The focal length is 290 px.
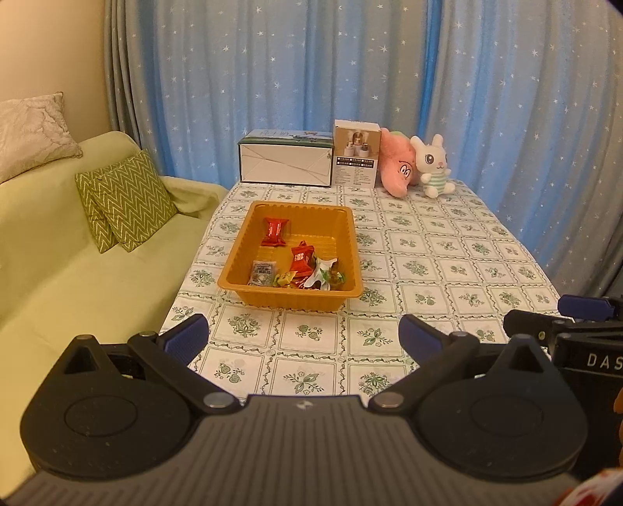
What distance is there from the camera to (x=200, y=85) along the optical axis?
113.7 cm

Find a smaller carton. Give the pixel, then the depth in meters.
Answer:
(356, 156), 0.806 meters

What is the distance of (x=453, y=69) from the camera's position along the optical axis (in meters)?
0.76

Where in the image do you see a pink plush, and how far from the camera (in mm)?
(397,169), 811 mm

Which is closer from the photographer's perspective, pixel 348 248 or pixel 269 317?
pixel 269 317

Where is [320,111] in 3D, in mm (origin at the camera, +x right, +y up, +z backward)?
(66, 542, -1080)

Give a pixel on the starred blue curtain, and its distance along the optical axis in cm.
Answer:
(296, 78), 99.9 cm

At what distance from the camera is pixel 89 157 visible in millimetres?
1017

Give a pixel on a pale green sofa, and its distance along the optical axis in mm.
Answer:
[70, 273], 944 mm

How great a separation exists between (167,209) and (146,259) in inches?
12.68

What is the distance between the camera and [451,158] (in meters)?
0.94

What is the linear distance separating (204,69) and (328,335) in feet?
4.07

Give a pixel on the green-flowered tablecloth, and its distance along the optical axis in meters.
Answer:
[448,269], 0.553 meters

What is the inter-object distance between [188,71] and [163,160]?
511mm

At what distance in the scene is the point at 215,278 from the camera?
513 mm

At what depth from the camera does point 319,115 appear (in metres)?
1.09

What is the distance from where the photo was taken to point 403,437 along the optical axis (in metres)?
0.05

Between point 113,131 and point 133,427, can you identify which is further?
point 113,131

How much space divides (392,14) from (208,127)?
0.95 m

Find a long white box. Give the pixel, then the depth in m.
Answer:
(286,167), 0.821 m

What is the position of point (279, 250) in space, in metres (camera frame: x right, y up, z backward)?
(-0.049, -0.009, -0.590)

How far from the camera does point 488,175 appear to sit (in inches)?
38.34

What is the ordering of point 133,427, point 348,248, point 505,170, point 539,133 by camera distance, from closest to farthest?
point 133,427, point 348,248, point 539,133, point 505,170
